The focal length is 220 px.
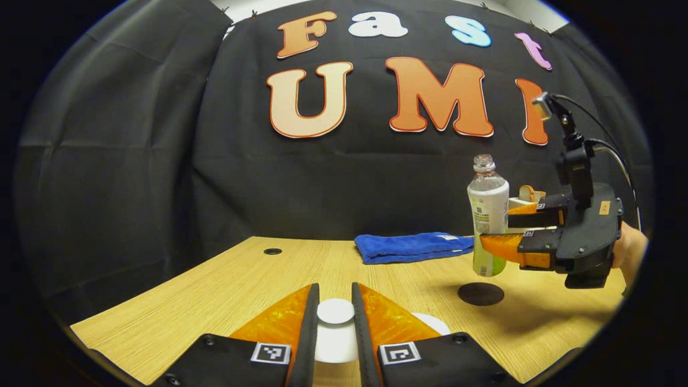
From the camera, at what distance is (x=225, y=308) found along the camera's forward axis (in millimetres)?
286

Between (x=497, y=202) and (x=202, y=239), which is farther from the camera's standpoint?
(x=202, y=239)

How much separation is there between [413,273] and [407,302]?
0.139 metres

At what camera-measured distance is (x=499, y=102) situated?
575mm

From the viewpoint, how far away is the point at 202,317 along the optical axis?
23.9cm

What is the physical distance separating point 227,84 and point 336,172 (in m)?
0.633

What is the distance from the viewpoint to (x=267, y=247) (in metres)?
0.660

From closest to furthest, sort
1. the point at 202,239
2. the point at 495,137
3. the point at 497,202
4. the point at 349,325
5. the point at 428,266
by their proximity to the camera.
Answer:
the point at 349,325
the point at 497,202
the point at 428,266
the point at 495,137
the point at 202,239

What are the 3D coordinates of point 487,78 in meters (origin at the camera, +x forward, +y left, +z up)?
(0.564, -0.557, 0.497)

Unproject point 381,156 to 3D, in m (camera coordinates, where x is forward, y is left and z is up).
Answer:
(0.683, -0.122, 0.136)

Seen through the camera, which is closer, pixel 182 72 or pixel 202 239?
pixel 182 72

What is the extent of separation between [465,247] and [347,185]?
44.7 centimetres

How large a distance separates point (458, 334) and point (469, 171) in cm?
72.0

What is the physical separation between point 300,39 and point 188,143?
67.2cm

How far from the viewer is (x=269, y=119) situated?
711mm

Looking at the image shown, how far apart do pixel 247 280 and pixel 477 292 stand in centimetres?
49.9

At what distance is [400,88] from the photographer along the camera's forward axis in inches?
25.22

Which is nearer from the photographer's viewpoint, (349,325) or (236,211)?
(349,325)

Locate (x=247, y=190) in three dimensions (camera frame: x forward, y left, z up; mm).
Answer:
(737, 358, 14)

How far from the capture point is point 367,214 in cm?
71.9

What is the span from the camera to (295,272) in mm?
481

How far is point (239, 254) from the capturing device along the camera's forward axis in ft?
1.873

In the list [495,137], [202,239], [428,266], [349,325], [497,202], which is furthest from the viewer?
[202,239]
